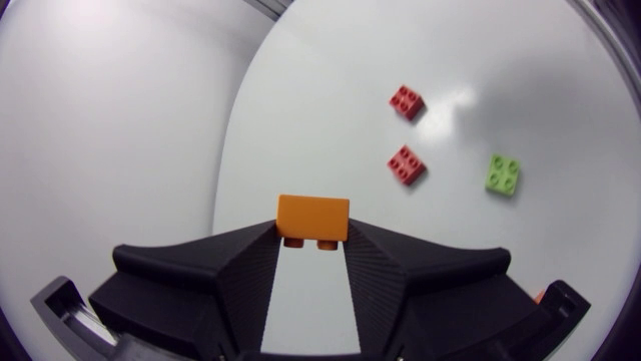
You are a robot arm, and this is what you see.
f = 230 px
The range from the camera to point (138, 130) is 47 centimeters.
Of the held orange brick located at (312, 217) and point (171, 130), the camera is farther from point (171, 130).
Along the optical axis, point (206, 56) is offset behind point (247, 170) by 20 centimeters.
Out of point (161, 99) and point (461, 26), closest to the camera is point (461, 26).
